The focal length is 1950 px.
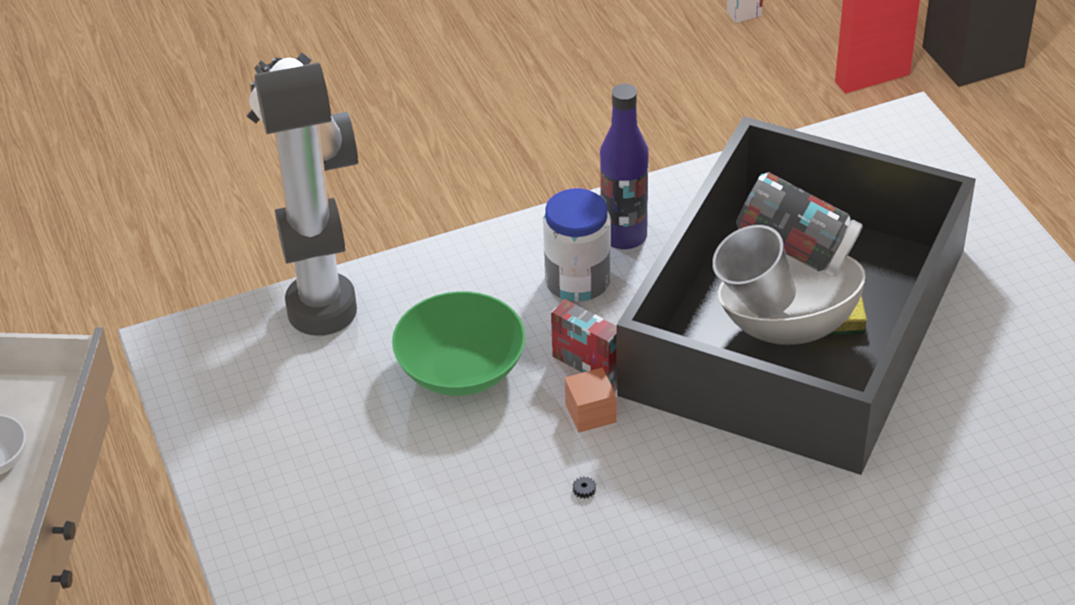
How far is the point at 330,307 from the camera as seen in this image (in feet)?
7.737

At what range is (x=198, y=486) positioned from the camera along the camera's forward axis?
7.257 feet

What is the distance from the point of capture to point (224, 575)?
2122mm

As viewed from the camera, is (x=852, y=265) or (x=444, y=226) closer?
(x=852, y=265)

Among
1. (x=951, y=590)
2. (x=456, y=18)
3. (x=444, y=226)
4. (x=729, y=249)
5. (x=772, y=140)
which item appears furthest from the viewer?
(x=456, y=18)

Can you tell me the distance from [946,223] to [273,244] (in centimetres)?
168.5

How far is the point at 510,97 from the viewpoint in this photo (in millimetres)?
3963

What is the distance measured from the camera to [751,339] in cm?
234.5

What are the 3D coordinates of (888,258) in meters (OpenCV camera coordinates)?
(0.439, -0.055, 2.436)

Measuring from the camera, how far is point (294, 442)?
2254mm

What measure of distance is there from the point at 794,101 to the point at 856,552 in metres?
1.941

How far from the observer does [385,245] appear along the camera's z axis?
3.664 m

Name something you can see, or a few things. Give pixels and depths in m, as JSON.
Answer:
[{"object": "jar", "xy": [577, 244], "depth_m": 2.327}, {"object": "gear", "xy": [584, 487], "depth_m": 2.182}]

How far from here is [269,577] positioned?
211.7cm

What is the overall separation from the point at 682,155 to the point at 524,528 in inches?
69.91

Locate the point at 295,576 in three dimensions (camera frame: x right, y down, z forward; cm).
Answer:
(-26.3, 29.7, 211.8)

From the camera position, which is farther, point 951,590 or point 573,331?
point 573,331

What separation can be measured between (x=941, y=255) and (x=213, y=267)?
173.5 cm
